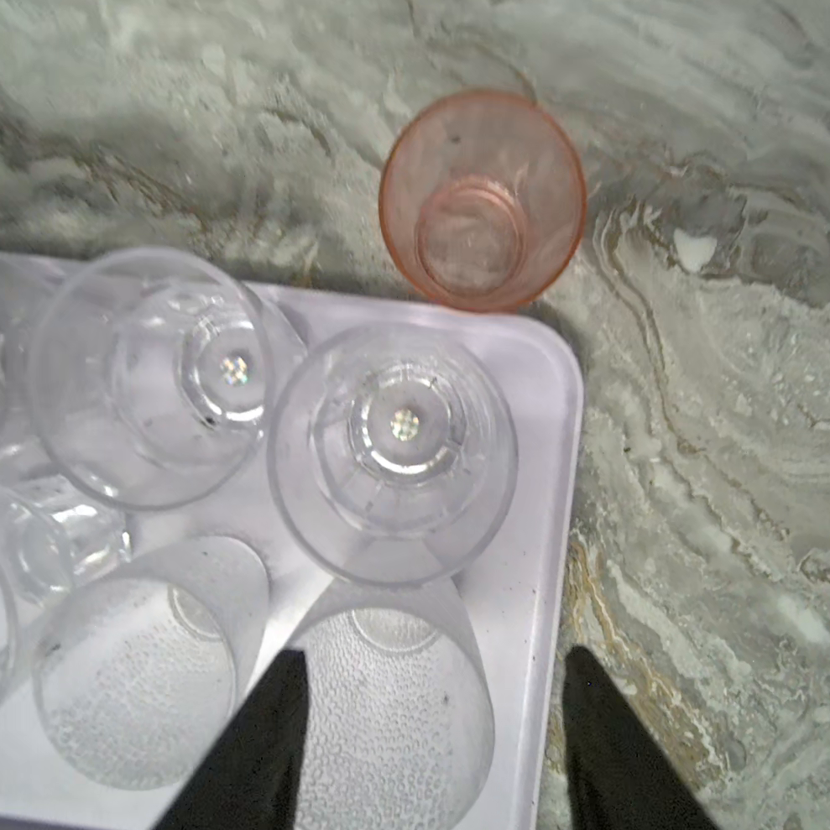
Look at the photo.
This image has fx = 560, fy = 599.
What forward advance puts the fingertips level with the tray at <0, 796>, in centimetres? 9.5
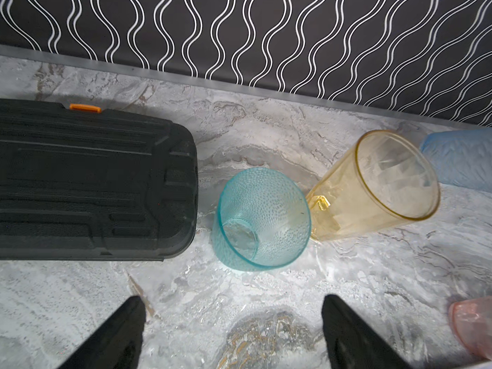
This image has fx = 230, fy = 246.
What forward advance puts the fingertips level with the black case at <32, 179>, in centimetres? 12.2
